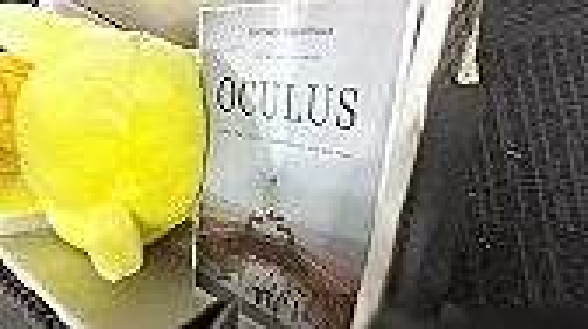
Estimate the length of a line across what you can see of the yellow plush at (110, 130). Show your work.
Real size: about 19.4 cm
Opposite edges: (94, 26), (133, 271)
Apparent size = sqrt((133 - 94)^2 + (271 - 26)^2) = 248 px
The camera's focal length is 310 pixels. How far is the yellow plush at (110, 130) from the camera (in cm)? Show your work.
Distance from the camera = focal length * real size / apparent size = 310 * 19.4 / 248 = 24.2 cm
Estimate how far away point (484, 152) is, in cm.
25.7
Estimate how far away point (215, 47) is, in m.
0.246
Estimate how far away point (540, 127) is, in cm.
24.3
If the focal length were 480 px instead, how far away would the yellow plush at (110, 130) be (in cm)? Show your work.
Distance from the camera = focal length * real size / apparent size = 480 * 19.4 / 248 = 37.5 cm
